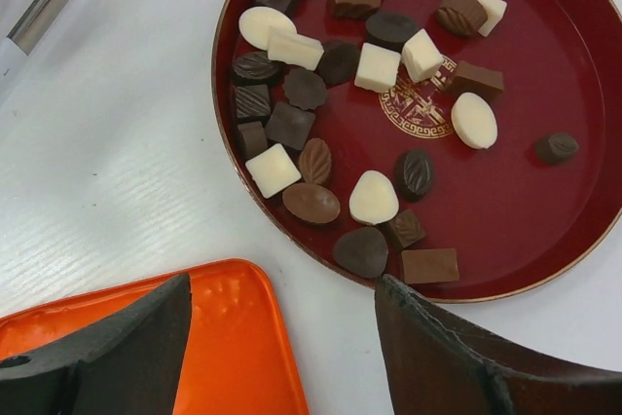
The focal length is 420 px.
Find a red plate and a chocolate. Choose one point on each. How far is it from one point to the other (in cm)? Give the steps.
Red plate: pixel (524, 214), depth ≈ 29.3 cm
Chocolate: pixel (361, 248), depth ≈ 26.1 cm
Offset across the image ≈ 12.2 cm
Depth offset = 29.3 − 26.1 = 3.2 cm
Total distance = √(offset across the image² + depth offset²) = √(12.2² + 3.2²) = 12.6 cm
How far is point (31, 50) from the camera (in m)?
0.28
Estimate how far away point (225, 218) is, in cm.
27.9
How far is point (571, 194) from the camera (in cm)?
29.9
